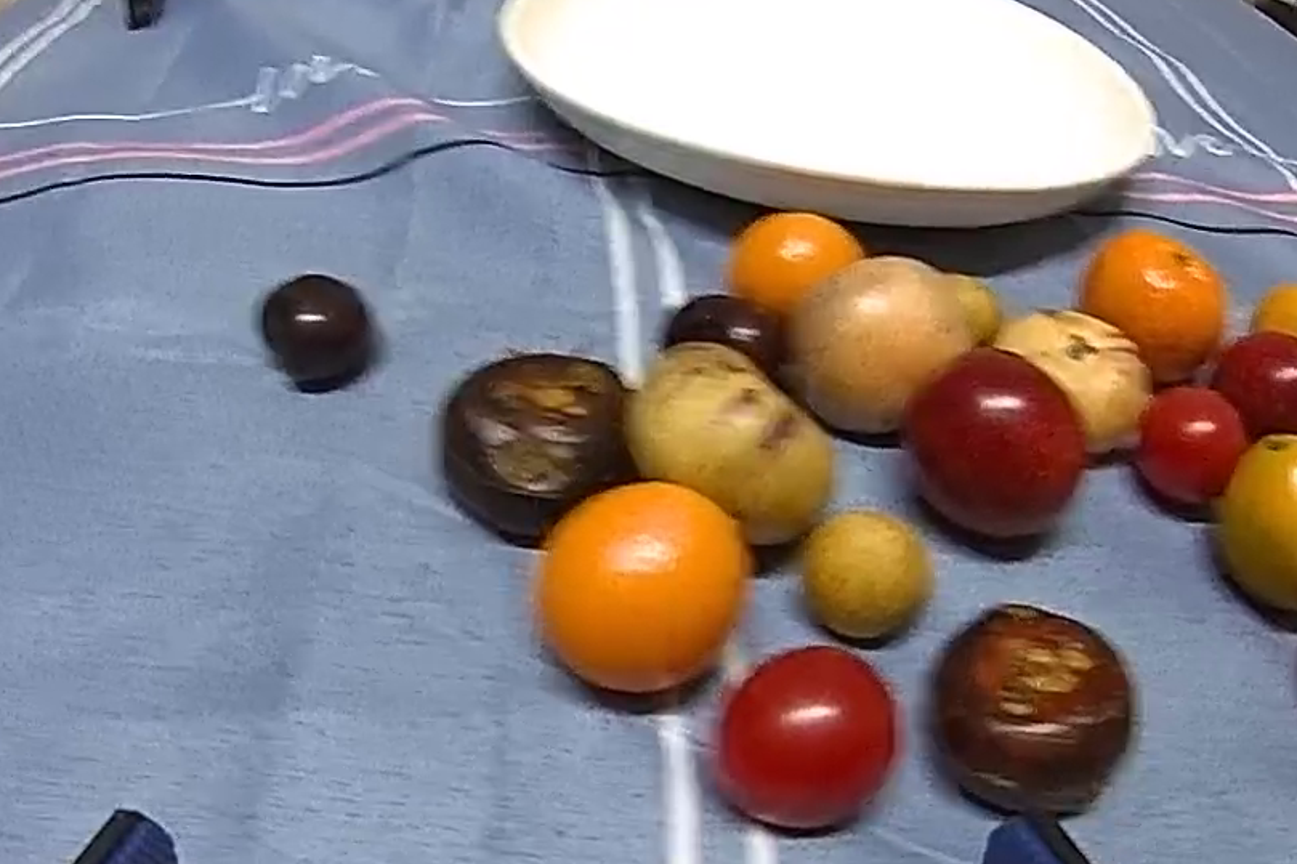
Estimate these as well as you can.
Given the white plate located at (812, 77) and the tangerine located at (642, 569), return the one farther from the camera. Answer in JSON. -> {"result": "white plate"}
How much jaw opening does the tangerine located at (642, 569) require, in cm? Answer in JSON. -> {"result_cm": 3.5}
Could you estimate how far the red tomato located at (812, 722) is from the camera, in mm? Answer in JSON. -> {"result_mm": 153}
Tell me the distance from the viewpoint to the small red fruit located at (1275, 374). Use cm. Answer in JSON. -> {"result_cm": 20.8}
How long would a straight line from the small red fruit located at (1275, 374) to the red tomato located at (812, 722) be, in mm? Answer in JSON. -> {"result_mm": 171}
